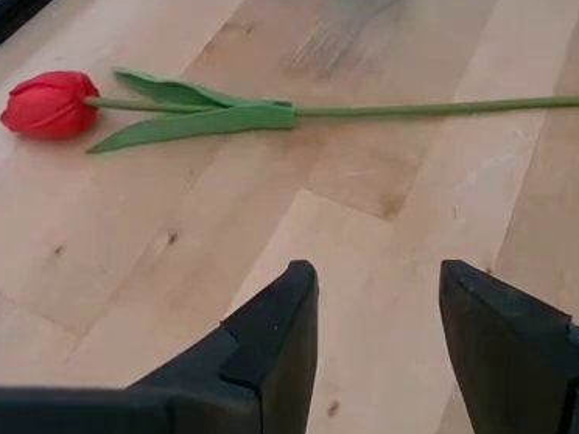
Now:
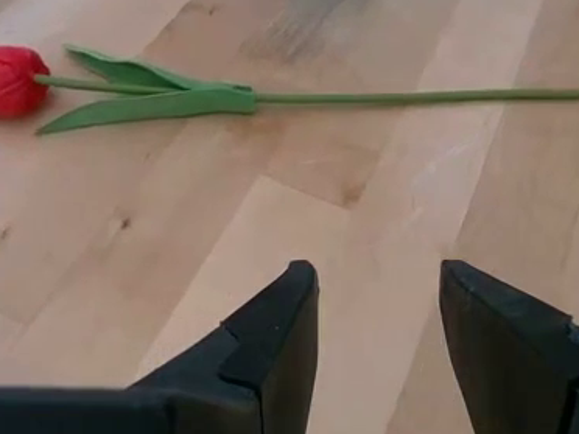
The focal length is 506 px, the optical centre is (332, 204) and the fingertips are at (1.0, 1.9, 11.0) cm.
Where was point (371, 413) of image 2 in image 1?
[414, 426]
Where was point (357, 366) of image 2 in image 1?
[398, 378]
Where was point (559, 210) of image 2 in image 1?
out of view
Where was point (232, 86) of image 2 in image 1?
[272, 102]
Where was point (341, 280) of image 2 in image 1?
[381, 292]
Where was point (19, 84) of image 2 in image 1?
[71, 107]
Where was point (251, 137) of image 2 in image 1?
[291, 152]
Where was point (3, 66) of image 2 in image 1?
[56, 90]
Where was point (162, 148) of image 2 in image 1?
[206, 164]
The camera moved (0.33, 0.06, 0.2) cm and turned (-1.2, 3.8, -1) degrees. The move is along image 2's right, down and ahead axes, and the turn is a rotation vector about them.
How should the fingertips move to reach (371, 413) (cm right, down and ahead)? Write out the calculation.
Same point in image 1: (414, 426)
Lens distortion: small
With the camera's turn undone = (414, 426) rotated by (1.2, -3.8, 1) degrees = (376, 413)
Disparity in x = 376 - 371 = 5 px, too small to triangulate
Estimated depth ≈ 18.4 cm
Right of the camera = (x - centre x) × depth / focal length = (371 - 332) × 18.4 / 506 = 1.4 cm
Down from the camera = (y - centre y) × depth / focal length = (413 - 204) × 18.4 / 506 = 7.6 cm
Offset = (right, down, depth) - fingertips = (1.4, 7.6, 18.4) - (1.0, 1.9, 11.0) = (0.4, 5.7, 7.4) cm
Is that point where the fingertips would close? no
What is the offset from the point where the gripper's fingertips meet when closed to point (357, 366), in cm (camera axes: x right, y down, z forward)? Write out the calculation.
Same point in image 1: (398, 378)
Lens distortion: small
With the camera's turn undone = (398, 378) rotated by (1.2, -3.8, 1) degrees = (361, 366)
Disparity in x = 361 - 357 = 4 px, too small to triangulate
Estimated depth ≈ 19.2 cm
Right of the camera = (x - centre x) × depth / focal length = (357 - 332) × 19.2 / 506 = 0.9 cm
Down from the camera = (y - centre y) × depth / focal length = (366 - 204) × 19.2 / 506 = 6.1 cm
Offset = (right, down, depth) - fingertips = (0.9, 6.1, 19.2) - (1.0, 1.9, 11.0) = (-0.1, 4.2, 8.2) cm
Is that point where the fingertips would close? no
